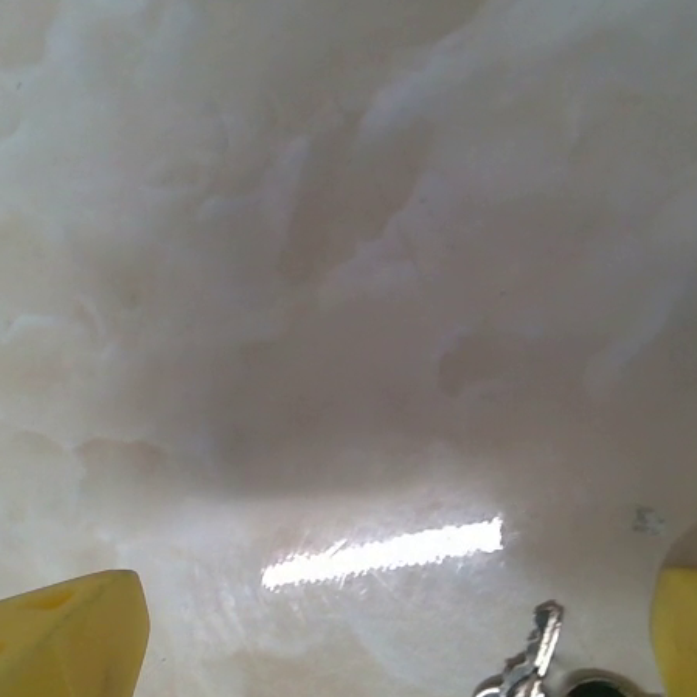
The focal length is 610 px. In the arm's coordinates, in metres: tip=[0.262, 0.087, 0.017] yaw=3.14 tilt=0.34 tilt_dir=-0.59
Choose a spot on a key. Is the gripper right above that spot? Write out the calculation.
Key: pixel (531, 685)
Spot straight below the gripper: (414, 566)
Offset right in the image ≈ 0.020 m
Offset up in the image ≈ -0.020 m
Image right, in the arm's axes = (cos(yaw), sin(yaw)) = (cos(3.14), sin(3.14)) = (-1.000, 0.002)
Image up, in the arm's axes = (-sin(yaw), cos(yaw)) = (-0.002, -1.000)
Move = offset right × image right + offset up × image up = 0.020 × (-1.000, 0.002) + (-0.020) × (-0.002, -1.000) = (-0.020, 0.020) m
Goal = tip + move = (0.262, 0.087) + (-0.020, 0.020) = (0.242, 0.107) m
Distance to move = √((-0.020)² + 0.020²) = 0.028 m
Lined up (within 0.02 m)? 0.028 ≥ 0.02, so no
